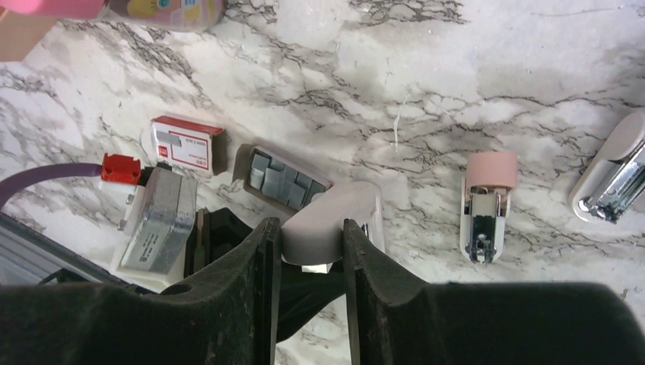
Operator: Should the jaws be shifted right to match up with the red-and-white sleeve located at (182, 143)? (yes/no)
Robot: no
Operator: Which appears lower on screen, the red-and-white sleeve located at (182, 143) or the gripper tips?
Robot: The gripper tips are lower in the picture.
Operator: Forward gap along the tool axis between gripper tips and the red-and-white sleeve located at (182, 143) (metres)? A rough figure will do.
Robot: 0.13 metres from the fingertips.
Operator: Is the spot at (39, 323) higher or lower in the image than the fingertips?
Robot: The spot at (39, 323) is lower in the image.
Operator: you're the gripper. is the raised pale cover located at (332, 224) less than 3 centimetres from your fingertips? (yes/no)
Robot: yes
